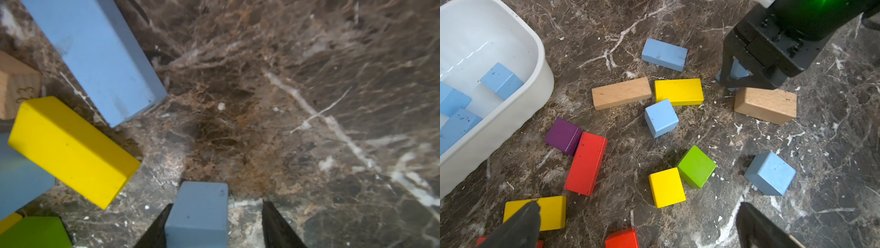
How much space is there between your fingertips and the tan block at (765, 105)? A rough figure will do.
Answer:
20 cm
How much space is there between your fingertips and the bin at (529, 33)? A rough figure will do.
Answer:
22 cm
